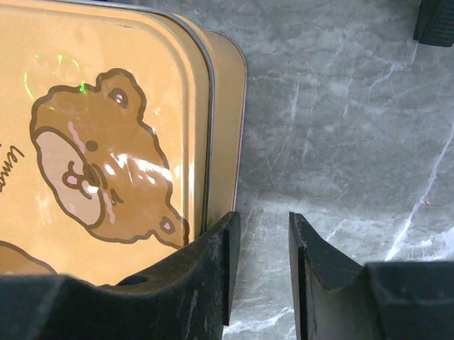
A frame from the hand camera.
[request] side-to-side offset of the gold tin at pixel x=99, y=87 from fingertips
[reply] 48 mm left, roughly.
